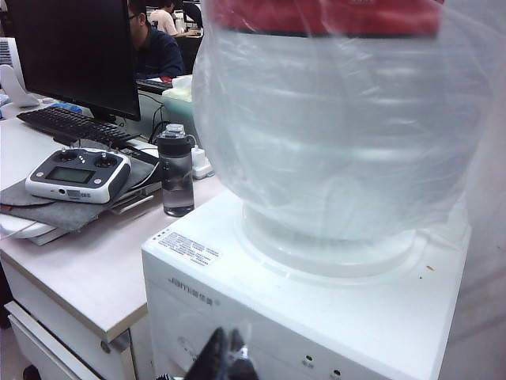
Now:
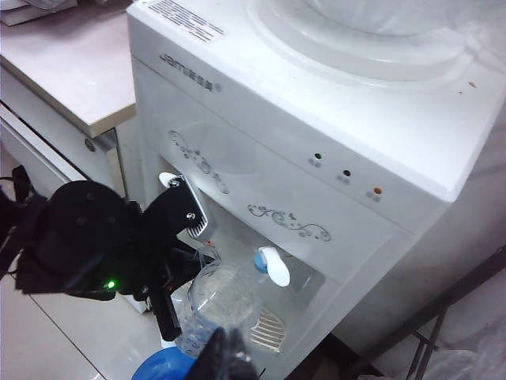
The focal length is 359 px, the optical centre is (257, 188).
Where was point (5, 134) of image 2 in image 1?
[24, 339]
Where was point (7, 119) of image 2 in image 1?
[26, 323]
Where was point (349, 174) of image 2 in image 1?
[339, 373]
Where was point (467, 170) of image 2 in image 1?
[439, 358]
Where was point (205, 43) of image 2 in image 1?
[203, 267]
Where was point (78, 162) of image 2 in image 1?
[93, 363]
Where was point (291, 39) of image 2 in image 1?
[272, 253]
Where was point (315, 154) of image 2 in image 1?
[307, 356]
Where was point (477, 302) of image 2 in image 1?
out of view
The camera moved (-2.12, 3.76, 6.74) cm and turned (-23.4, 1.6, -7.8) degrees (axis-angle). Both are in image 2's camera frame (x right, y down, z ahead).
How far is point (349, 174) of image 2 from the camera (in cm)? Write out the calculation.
Match in image 1: (339, 373)
Lens distortion: small
With the camera's turn undone = (339, 373) rotated by (23.4, -1.6, 7.8) degrees = (306, 220)
Disparity in y = 220 − 174 = 46 px
Pixels from centre = 220 − 188 = 32 px
Depth = (focal length × move down − pixels from centre × move ahead) / disparity = (359 × 3.76 − 32 × 6.74) / 46 = (1349.84 − 215.68) / 46 = 1134.16 / 46 = 24.7 cm
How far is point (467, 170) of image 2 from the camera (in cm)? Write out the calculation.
Match in image 1: (439, 358)
Lens distortion: small
With the camera's turn undone = (439, 358) rotated by (23.4, -1.6, 7.8) degrees = (396, 219)
Disparity in x = 396 − 467 = -71 px
Pixels from centre = 396 − 257 = 139 px
Depth = (focal length × move right − pixels from centre × move ahead) / disparity = (359 × (-2.12) − 139 × 6.74) / (-71) = (-761.08 − 936.86) / (-71) = -1697.94 / (-71) = 23.9 cm
